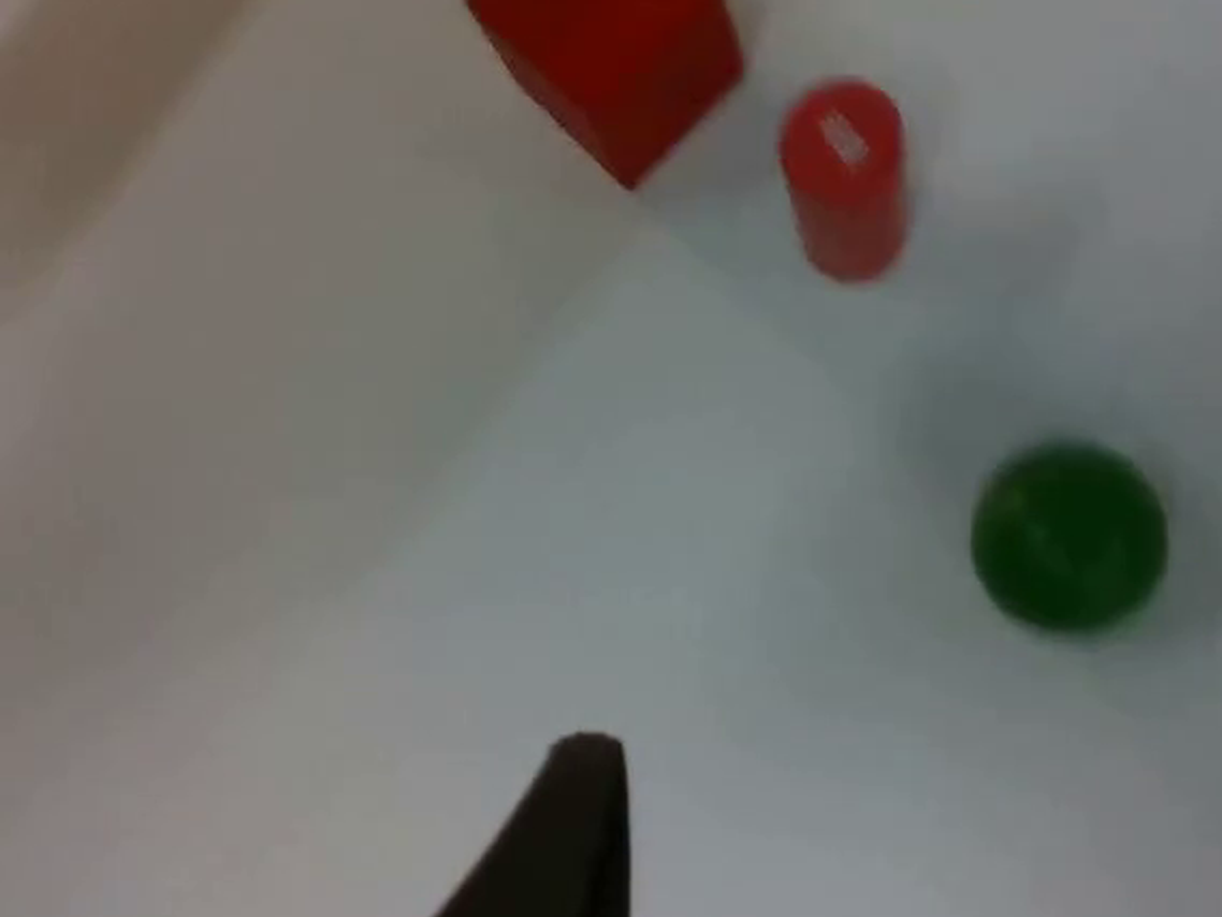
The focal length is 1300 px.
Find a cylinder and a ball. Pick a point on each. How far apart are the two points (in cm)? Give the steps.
Cylinder: at (842, 179), depth: about 29.7 cm
Ball: at (1066, 537), depth: about 29.9 cm
Offset in the image plane: about 9.6 cm
Depth offset = 29.9 - 29.7 = 0.2 cm
Total distance = sqrt(offset in the image plane^2 + depth offset^2) = sqrt(9.6^2 + 0.2^2) = 9.6 cm
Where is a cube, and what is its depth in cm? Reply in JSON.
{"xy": [604, 41], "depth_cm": 32.2}
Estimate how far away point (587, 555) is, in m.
0.35
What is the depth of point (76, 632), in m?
0.37
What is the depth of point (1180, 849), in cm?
31.7
